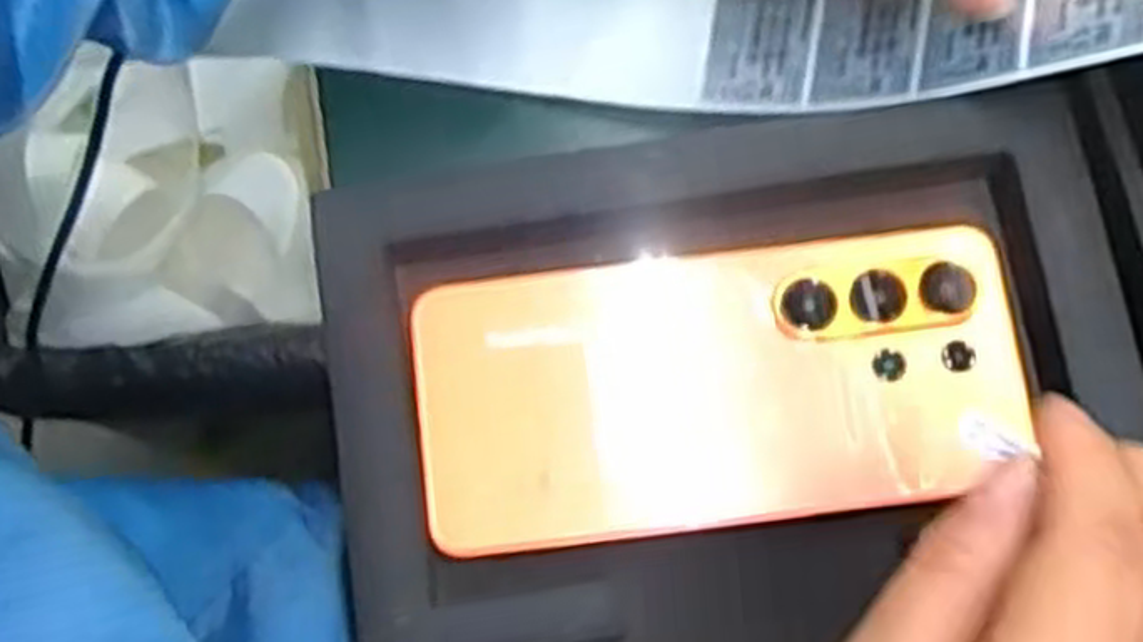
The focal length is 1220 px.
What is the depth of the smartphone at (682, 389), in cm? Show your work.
Edge pixels: (416, 425), (1019, 350)
True size across the view ≈ 17.2 cm
Size in pixels = √((1019 − 416)² + (425 − 350)²) = 608 px
Depth = focal length × true size / size in pixels = 1220 × 17.2 / 608 = 34.5 cm
